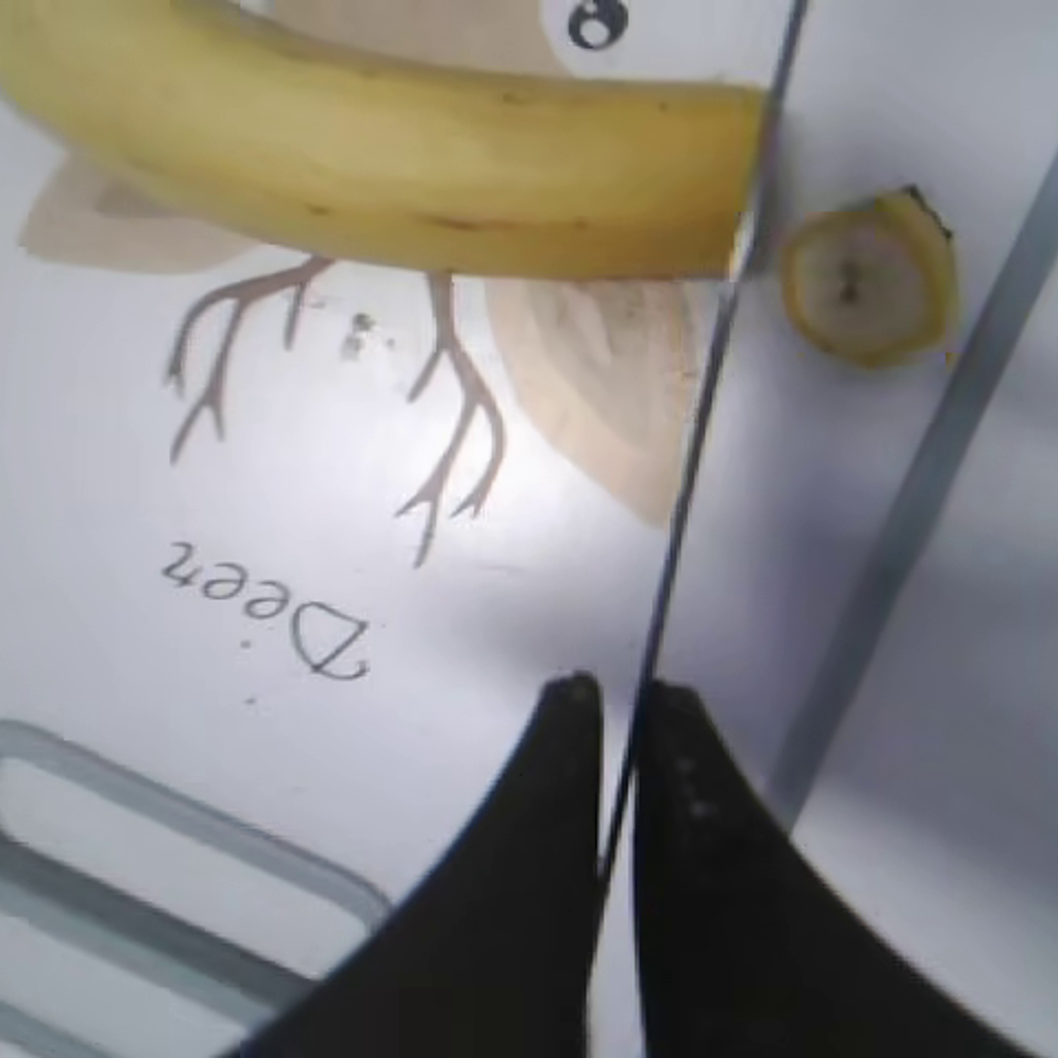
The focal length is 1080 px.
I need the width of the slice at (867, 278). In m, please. 0.034 m.
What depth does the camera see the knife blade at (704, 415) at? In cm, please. 21.8 cm.
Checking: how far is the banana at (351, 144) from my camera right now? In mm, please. 175 mm.
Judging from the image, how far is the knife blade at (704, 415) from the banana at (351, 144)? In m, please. 0.085 m.
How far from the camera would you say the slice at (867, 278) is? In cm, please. 21.1 cm.
